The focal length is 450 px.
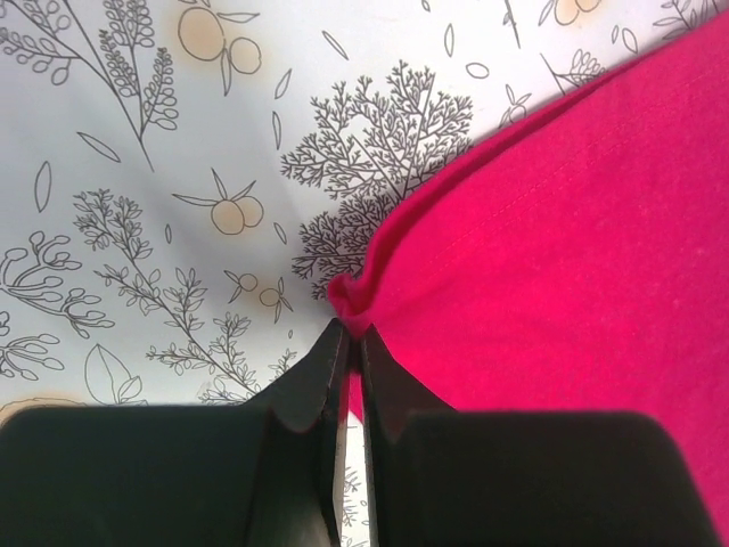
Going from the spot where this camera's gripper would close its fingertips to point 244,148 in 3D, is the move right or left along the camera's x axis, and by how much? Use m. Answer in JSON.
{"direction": "left", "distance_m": 0.029}

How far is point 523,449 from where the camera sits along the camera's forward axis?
31 mm

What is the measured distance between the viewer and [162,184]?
0.122 m

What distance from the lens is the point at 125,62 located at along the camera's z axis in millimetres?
106

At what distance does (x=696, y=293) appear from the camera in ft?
0.601

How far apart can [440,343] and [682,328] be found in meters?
0.115

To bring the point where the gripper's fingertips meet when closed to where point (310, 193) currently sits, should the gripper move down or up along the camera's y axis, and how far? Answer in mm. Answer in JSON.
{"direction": "up", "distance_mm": 43}

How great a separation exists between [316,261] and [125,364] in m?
0.072

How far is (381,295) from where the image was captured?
0.145 meters

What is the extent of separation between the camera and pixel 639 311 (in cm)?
18.0

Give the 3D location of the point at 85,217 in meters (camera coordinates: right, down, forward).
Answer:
(-0.074, -0.017, 0.121)

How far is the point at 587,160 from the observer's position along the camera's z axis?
0.144 metres

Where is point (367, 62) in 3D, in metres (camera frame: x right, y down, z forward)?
(0.003, -0.058, 0.119)

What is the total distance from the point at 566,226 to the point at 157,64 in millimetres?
134

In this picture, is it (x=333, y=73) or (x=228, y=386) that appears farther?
(x=228, y=386)

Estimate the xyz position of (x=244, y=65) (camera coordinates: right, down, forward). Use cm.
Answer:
(-2.8, -5.4, 11.3)

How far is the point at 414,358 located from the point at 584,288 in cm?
7.0

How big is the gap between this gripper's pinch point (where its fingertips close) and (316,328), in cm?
1.5

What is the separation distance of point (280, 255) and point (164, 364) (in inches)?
2.17

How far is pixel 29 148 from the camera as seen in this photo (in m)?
0.110

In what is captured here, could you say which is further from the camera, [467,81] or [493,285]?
[493,285]

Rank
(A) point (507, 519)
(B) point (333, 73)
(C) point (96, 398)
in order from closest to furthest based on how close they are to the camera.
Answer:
(A) point (507, 519) < (B) point (333, 73) < (C) point (96, 398)

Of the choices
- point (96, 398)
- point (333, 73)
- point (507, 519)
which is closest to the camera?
point (507, 519)

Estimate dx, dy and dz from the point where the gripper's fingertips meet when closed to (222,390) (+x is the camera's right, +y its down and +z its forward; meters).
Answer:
(-0.047, 0.023, 0.011)

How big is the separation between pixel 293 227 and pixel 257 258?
1.5cm

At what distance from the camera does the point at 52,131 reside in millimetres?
110
